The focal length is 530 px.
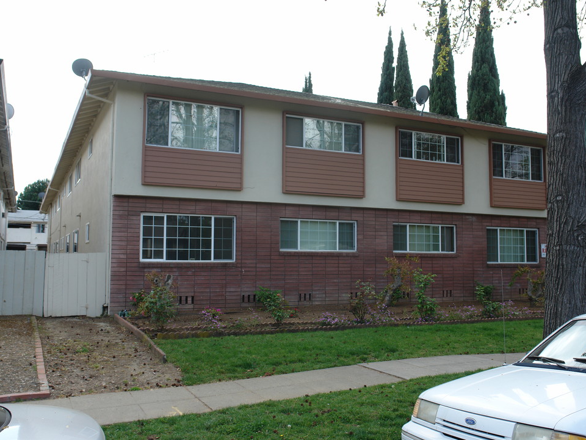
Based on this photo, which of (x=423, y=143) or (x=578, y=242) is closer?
(x=578, y=242)

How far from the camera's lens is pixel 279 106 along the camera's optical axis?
15.2 m

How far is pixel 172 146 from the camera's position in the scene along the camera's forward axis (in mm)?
13979

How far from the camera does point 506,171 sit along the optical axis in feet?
60.8

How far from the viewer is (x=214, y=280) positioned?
557 inches

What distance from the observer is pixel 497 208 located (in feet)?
59.6

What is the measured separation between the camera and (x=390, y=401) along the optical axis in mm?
6434

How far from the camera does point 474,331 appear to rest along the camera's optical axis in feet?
39.3

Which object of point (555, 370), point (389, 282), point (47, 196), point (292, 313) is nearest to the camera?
point (555, 370)

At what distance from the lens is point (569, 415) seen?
347 cm

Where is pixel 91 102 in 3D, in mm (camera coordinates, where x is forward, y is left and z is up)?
(15615, 5857, 3406)

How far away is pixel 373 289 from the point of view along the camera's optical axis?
15704 millimetres

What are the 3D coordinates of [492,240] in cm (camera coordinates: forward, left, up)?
(1831, -695, -71)

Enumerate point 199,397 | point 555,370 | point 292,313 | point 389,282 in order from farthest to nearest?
point 389,282 > point 292,313 > point 199,397 > point 555,370

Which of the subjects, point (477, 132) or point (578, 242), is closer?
point (578, 242)

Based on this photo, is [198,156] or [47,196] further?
[47,196]

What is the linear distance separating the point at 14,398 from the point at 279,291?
344 inches

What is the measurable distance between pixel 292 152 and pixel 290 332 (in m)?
5.84

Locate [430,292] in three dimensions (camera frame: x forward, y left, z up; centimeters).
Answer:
(1674, -435, -229)

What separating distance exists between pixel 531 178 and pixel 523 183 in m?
0.61

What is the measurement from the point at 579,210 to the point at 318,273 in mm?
8869

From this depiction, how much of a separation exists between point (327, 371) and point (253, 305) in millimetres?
6377

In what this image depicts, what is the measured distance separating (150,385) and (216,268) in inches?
269
